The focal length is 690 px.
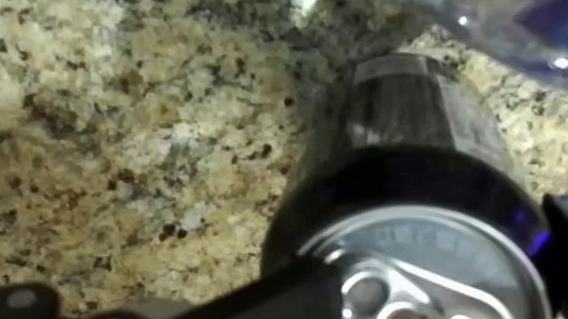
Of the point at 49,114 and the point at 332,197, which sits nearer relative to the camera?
the point at 332,197

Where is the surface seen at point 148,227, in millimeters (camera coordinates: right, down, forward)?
(-51, 26, 262)

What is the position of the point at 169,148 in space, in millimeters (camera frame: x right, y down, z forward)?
(-42, -4, 251)

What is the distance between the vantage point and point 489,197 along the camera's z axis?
13.8 centimetres

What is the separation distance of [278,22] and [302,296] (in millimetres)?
140

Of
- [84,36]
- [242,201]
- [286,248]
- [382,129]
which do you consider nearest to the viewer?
[286,248]

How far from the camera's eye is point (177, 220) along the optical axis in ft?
0.855

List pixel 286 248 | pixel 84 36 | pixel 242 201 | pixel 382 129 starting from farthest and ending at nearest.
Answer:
pixel 242 201
pixel 84 36
pixel 382 129
pixel 286 248

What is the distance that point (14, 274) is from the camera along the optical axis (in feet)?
0.875

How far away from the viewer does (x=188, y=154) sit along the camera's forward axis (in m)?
0.252

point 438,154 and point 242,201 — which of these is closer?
point 438,154

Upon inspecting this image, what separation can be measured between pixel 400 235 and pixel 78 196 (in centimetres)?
15.6

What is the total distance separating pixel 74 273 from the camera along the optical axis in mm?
267

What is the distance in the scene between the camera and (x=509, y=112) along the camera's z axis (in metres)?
0.249

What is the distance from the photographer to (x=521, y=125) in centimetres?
25.1

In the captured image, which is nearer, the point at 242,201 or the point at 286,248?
the point at 286,248

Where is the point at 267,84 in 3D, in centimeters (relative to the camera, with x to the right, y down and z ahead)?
(-0.6, -2.6, 24.4)

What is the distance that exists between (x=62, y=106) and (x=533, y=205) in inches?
6.57

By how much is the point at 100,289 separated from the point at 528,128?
0.174 meters

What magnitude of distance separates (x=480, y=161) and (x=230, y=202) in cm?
12.8

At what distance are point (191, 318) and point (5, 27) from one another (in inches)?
6.27

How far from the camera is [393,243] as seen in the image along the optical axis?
137 mm

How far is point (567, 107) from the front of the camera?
249 mm
